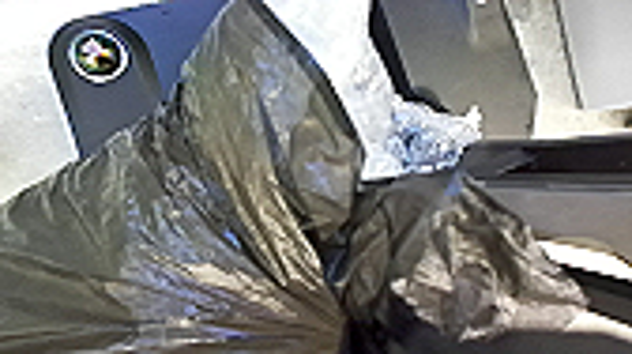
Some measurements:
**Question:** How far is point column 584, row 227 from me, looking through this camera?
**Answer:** Around 18.5 centimeters.

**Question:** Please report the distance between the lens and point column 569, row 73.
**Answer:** 110.2 centimeters or so.

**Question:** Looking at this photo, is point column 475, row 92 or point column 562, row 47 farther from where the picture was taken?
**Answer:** I think point column 562, row 47.

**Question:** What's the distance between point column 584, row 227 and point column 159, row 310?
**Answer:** They're about 21.4 centimeters apart.

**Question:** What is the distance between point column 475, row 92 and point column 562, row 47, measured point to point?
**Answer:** Looks like 79.8 centimeters.

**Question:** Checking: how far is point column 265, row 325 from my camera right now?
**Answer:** Depth: 12.5 centimeters.

